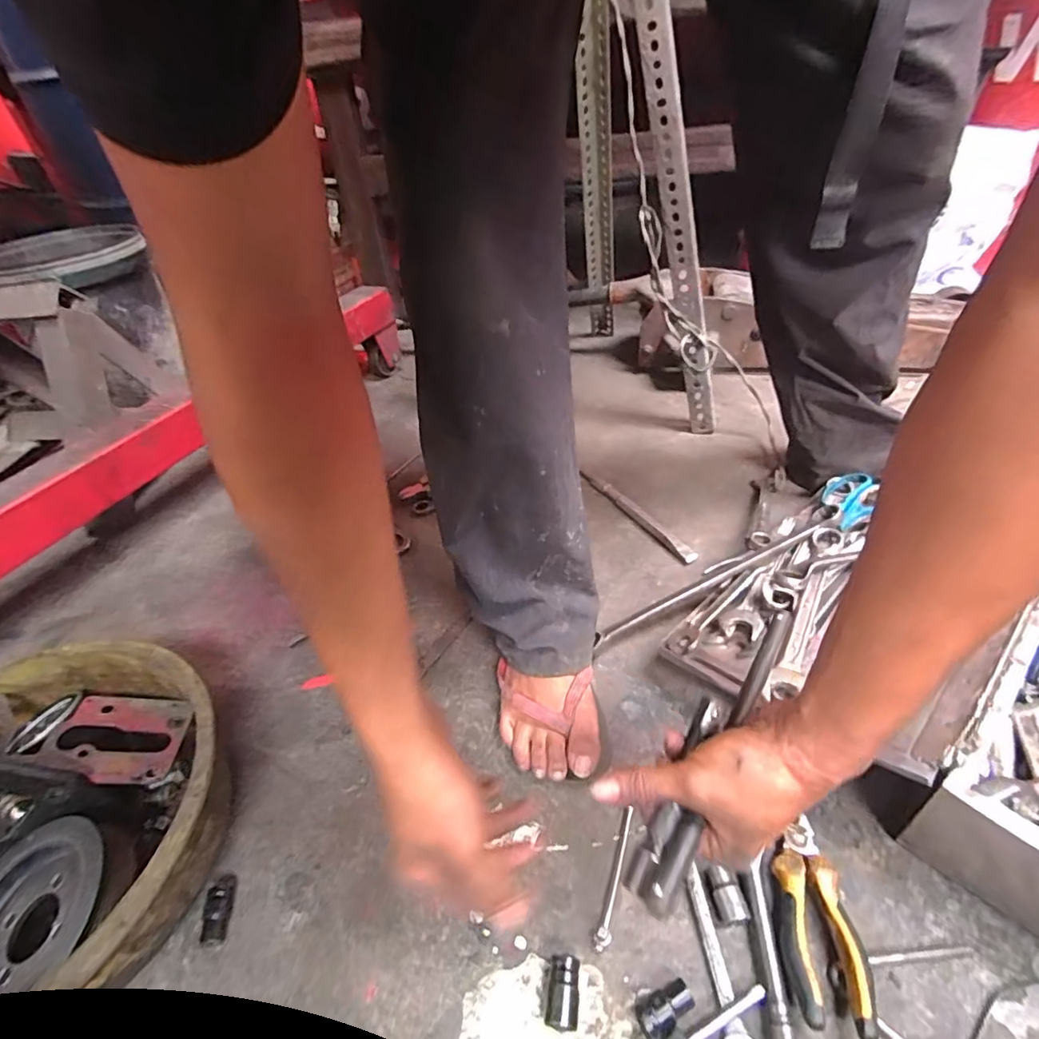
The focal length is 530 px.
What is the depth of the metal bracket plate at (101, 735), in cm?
49.2
